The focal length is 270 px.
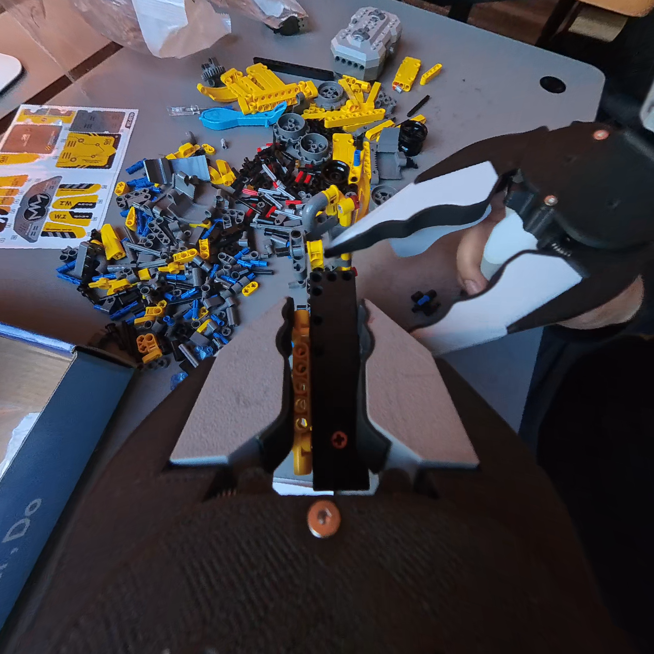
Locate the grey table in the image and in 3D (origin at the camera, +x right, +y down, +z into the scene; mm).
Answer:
(495,106), at (214, -280, 348)

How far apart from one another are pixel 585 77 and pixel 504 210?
16.26 inches

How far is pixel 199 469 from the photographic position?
6.2 centimetres

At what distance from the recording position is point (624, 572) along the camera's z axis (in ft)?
0.654

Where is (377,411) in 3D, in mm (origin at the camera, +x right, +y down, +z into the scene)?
(14, 23, 75)

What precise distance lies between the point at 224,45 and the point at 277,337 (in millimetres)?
476

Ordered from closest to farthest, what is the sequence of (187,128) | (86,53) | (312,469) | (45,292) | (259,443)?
(259,443) → (312,469) → (45,292) → (187,128) → (86,53)

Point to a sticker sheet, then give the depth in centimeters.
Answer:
(63,170), 28.2 centimeters

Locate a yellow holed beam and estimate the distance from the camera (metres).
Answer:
[300, 382], 0.125 metres

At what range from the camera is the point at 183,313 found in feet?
0.759

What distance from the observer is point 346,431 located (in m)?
0.120

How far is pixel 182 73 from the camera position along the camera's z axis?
1.124 ft

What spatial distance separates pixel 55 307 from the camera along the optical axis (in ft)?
0.761

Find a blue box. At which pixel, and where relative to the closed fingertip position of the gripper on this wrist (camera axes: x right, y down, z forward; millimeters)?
[53, 424], offset (-154, 70, 2)

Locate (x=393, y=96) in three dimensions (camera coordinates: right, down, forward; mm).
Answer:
(84, -290, 346)

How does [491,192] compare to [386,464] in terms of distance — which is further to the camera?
[491,192]

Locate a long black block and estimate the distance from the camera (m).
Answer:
[332,371], 0.130 m

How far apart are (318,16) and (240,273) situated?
1.432ft

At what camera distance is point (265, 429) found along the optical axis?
69mm

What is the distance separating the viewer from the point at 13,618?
0.163 meters

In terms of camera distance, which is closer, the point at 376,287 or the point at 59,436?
the point at 59,436

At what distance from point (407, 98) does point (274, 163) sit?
20.4 cm

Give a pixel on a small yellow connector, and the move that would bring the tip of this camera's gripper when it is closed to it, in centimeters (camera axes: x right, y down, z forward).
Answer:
[315,251], offset (-0.6, -2.7, 0.2)
